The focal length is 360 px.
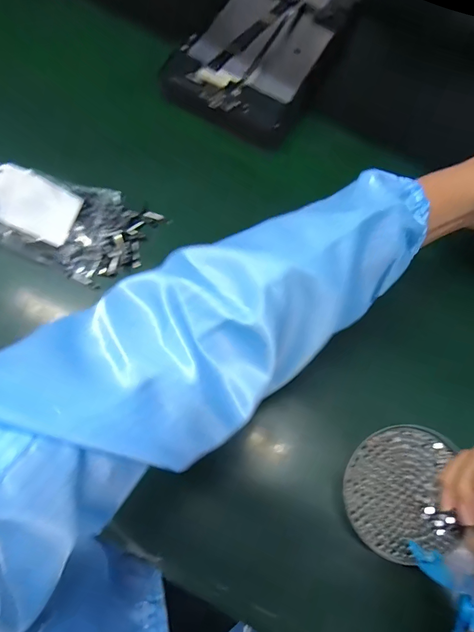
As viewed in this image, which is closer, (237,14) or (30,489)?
(30,489)

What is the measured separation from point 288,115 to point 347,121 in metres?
0.288

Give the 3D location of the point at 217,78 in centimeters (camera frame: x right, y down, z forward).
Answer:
(-1.7, -25.8, 46.2)

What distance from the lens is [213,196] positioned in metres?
0.466

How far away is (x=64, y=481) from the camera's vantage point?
0.138m

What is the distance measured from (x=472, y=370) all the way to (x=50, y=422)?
38.4cm

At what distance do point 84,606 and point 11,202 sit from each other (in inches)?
13.44

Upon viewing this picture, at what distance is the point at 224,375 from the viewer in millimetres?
201

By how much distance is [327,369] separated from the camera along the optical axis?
0.409 m

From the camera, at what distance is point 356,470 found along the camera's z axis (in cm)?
29.5

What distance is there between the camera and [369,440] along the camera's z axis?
0.306 m

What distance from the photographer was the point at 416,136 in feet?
2.191

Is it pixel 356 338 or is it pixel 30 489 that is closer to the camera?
pixel 30 489

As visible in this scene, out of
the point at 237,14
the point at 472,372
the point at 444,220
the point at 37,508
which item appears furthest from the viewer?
the point at 237,14

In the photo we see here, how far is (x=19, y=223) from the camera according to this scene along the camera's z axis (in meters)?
0.376

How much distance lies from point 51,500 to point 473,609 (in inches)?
10.36

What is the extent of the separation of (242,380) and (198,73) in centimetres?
40.1

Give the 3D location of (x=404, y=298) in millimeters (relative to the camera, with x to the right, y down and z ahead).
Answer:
(188, -16, 395)

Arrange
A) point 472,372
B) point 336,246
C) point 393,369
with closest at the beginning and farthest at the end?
point 336,246
point 472,372
point 393,369

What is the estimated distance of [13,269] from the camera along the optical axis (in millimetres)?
691

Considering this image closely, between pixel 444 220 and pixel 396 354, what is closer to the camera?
pixel 444 220

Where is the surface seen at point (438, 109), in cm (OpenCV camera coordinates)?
(34.1, -33.4, 64.0)

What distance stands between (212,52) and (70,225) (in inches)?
10.70
